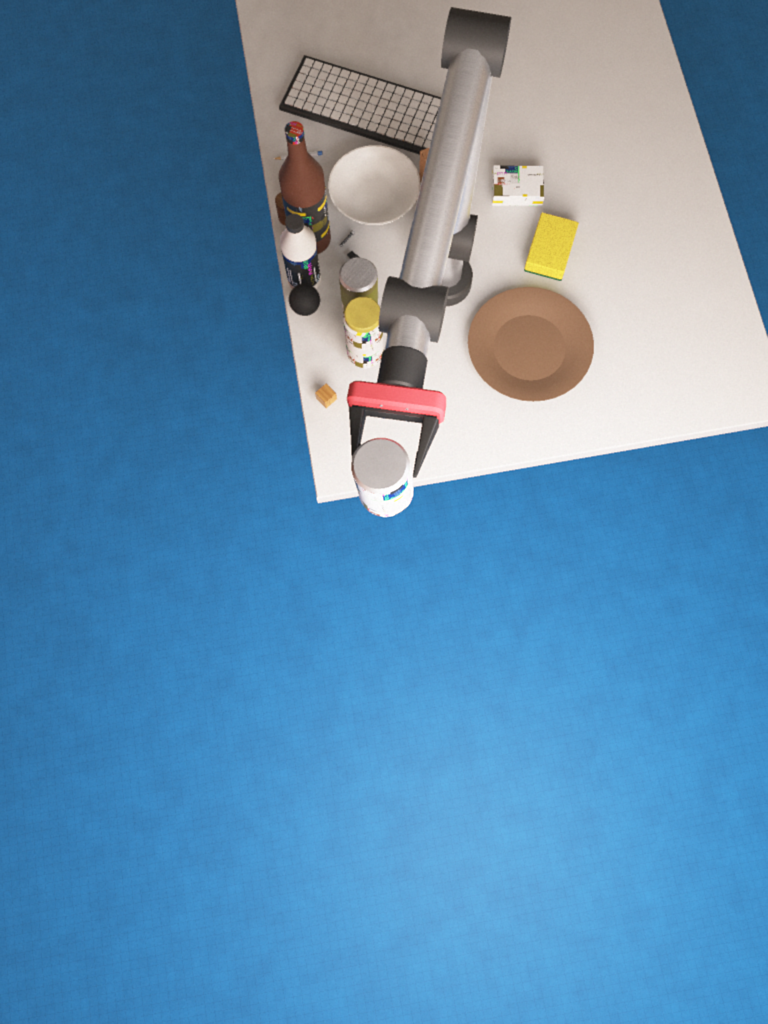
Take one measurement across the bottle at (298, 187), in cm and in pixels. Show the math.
Actual size: about 7.1 cm
Edge pixels: (281, 190), (324, 185)
Size in the image = sqrt((324 - 281)^2 + (190 - 185)^2) = 43 px
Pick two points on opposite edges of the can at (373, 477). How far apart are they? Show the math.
Actual size: about 6.9 cm
Edge pixels: (354, 480), (410, 473)
Size in the image = sqrt((410 - 354)^2 + (480 - 473)^2) = 56 px
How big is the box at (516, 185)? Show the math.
Actual size: about 9.5 cm
Edge pixels: (492, 185), (543, 185)
Size in the image = 543 - 492 = 51 px
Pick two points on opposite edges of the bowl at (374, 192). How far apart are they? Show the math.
Actual size: about 15.5 cm
Edge pixels: (374, 145), (374, 224)
Size in the image = 224 - 145 = 79 px
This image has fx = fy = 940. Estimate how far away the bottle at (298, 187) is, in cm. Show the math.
Distance = focal length * actual size / size in the image = 940 * 7.1 / 43 = 155.2 cm
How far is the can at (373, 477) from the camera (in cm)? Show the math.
Distance = focal length * actual size / size in the image = 940 * 6.9 / 56 = 115.8 cm
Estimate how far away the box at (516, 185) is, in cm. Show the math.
Distance = focal length * actual size / size in the image = 940 * 9.5 / 51 = 175.1 cm
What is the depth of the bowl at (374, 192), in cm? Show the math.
Distance = focal length * actual size / size in the image = 940 * 15.5 / 79 = 184.4 cm
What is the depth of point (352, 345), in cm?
159.1
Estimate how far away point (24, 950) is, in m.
2.154
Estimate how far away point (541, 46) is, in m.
1.862
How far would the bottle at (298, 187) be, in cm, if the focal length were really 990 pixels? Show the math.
Distance = focal length * actual size / size in the image = 990 * 7.1 / 43 = 163.5 cm
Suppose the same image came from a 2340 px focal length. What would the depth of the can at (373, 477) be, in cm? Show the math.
Distance = focal length * actual size / size in the image = 2340 * 6.9 / 56 = 288.3 cm
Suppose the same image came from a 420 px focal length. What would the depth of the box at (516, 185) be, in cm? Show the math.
Distance = focal length * actual size / size in the image = 420 * 9.5 / 51 = 78.2 cm
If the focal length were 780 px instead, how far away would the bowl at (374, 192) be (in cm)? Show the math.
Distance = focal length * actual size / size in the image = 780 * 15.5 / 79 = 153.0 cm
